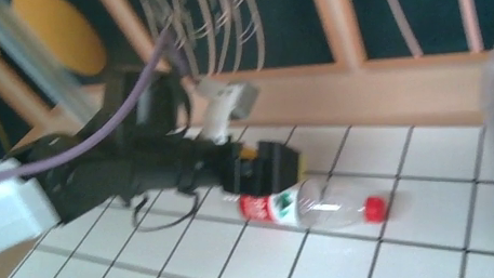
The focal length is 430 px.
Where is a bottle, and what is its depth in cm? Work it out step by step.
Position in the image: (318, 203)
Edge pixels: (238, 198), (386, 208)
Apparent span = √((386 - 238)² + (208 - 198)²) = 148 px
True span ≈ 18.9 cm
Distance from the camera = focal length · true span / apparent span = 430 · 18.9 / 148 = 54.9 cm
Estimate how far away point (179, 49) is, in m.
0.687
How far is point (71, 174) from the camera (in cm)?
35.9
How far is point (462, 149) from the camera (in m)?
0.574
